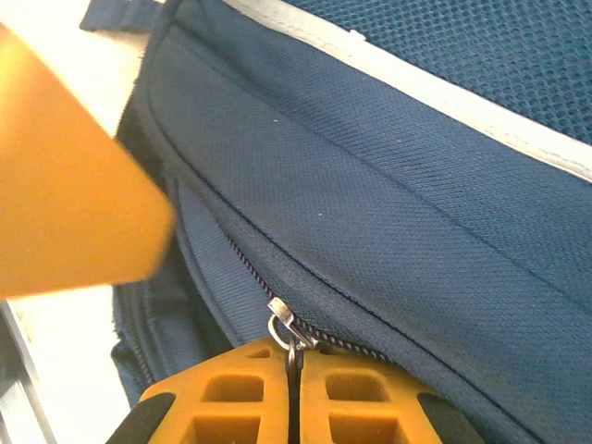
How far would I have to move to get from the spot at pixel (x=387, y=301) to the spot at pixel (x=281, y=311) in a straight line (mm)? 23 mm
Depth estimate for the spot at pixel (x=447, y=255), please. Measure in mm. 70 mm
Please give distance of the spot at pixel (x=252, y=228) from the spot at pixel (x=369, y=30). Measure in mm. 54 mm
